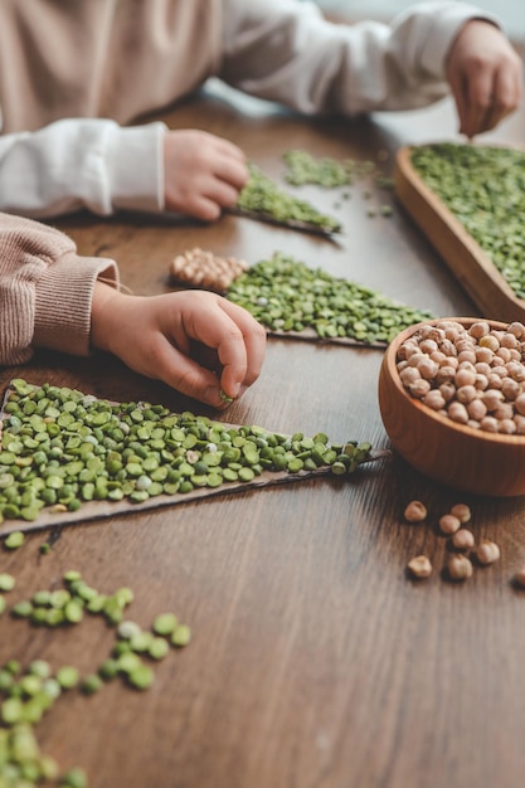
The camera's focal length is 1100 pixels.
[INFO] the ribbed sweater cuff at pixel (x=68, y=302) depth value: 66.7 centimeters
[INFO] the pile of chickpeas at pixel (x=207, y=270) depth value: 74.8 centimeters
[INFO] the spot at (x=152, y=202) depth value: 81.7 centimeters
